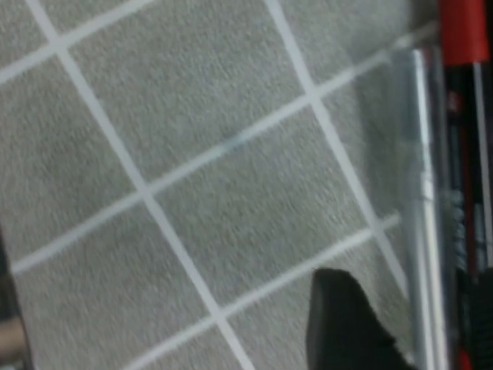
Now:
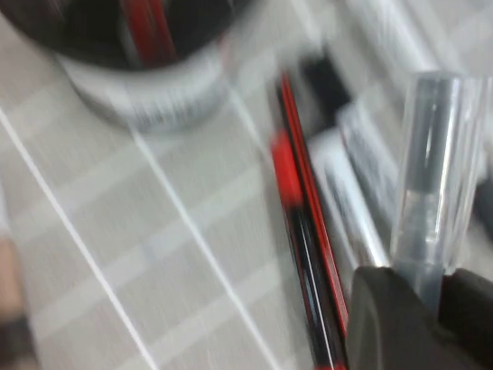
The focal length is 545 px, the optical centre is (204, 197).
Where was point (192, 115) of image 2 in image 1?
out of view
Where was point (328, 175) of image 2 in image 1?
out of view
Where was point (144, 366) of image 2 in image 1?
[199, 303]
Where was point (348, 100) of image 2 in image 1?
out of view
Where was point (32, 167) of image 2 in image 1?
out of view
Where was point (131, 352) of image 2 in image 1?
[179, 279]
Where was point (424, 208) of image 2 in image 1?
moved
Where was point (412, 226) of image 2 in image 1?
moved
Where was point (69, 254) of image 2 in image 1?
[64, 99]
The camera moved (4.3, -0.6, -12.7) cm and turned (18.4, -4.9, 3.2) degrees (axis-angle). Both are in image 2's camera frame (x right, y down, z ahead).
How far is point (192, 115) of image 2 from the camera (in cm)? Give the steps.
Match in image 1: out of view, so can't triangulate
Estimated depth ≈ 24.9 cm
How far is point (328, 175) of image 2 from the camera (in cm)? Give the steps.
Match in image 1: out of view, so can't triangulate
Estimated depth ≈ 25.5 cm
